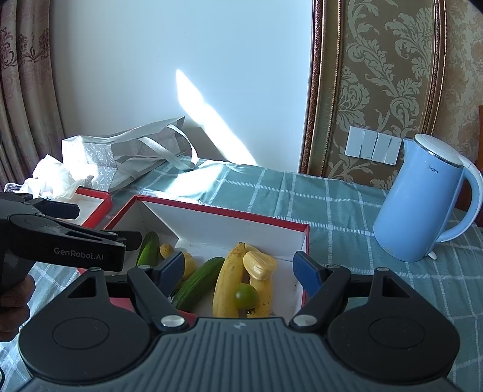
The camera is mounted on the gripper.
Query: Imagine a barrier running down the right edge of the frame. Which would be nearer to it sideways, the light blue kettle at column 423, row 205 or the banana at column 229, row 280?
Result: The light blue kettle.
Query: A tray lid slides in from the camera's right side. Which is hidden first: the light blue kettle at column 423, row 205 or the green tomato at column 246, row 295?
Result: The light blue kettle.
